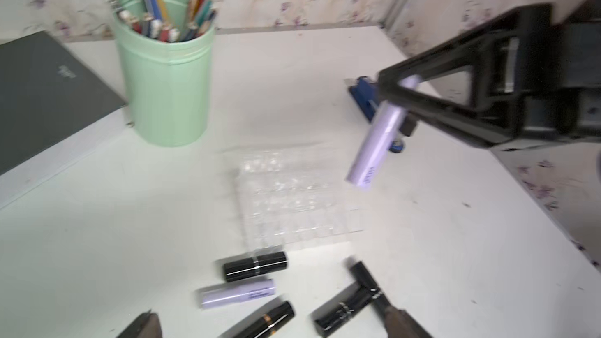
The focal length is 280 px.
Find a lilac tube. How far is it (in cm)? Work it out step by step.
Position in the image: (253, 290)
Opposite edges: (201, 301), (274, 285)
Size in the image = sqrt((274 - 201)**2 + (301 - 285)**2) = 75 px
Physical size ~ 8.0 cm
Distance from the camera = focal length * physical size / size in the image = 280 * 8.0 / 75 = 29.9 cm
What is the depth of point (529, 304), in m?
0.407
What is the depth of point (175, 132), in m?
0.366
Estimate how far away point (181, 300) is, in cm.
29.6
